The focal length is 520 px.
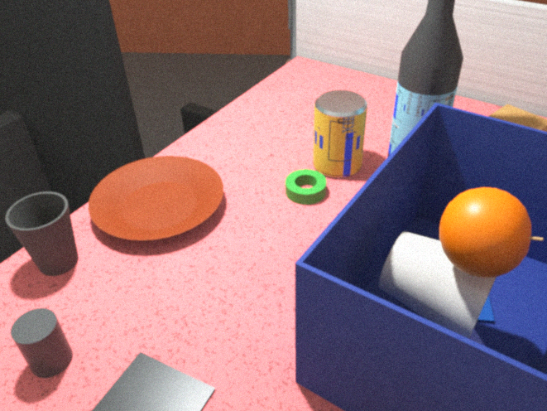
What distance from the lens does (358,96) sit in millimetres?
735

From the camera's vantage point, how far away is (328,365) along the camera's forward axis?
465mm

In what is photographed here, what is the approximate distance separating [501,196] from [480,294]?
0.091 metres

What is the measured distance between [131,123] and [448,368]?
4.152 feet

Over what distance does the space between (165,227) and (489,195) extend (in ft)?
1.373

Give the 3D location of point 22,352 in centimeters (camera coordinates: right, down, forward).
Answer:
(-24.4, 14.3, 50.5)

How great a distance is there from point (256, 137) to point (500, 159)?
1.326ft

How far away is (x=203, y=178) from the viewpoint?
75.7cm

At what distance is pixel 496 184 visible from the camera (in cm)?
60.4

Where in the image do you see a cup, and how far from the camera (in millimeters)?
[49,238], 593 millimeters

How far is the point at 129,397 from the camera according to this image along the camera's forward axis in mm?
507

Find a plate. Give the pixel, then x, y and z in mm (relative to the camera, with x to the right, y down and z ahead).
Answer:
(155, 198), at (-168, -10, 742)

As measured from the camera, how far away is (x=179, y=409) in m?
0.496

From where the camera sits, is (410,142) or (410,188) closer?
(410,142)

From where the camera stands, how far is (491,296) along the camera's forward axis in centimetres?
59.0

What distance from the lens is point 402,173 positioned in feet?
1.859

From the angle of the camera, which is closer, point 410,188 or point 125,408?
point 125,408

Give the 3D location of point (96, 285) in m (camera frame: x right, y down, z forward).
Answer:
(-0.213, 0.096, 0.624)
